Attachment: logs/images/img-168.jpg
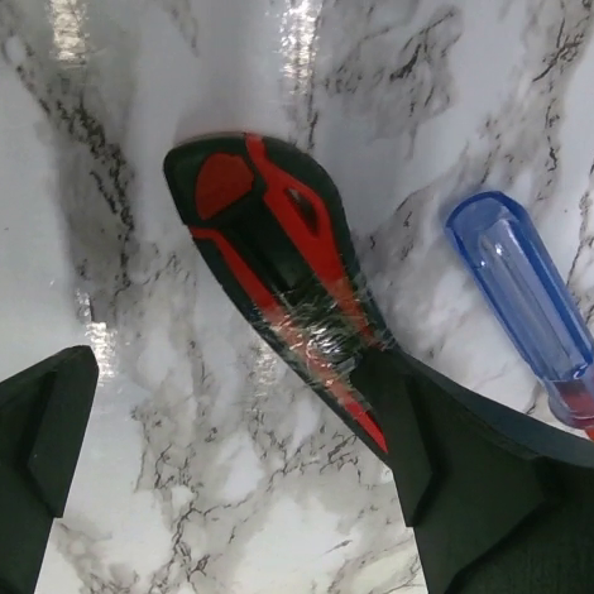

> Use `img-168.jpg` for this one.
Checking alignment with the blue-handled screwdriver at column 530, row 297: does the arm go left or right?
right
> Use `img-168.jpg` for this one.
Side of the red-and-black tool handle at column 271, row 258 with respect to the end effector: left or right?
right
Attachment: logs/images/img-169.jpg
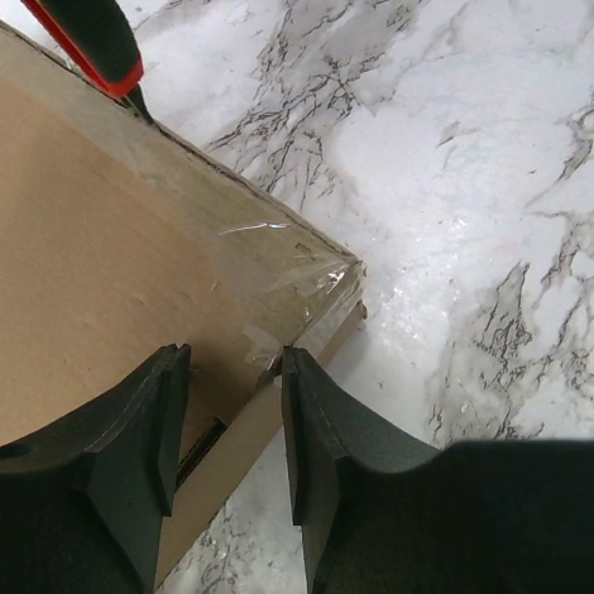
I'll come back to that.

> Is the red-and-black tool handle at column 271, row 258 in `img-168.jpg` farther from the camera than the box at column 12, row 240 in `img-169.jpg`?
no
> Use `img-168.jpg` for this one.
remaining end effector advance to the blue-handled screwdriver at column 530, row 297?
1.1 cm
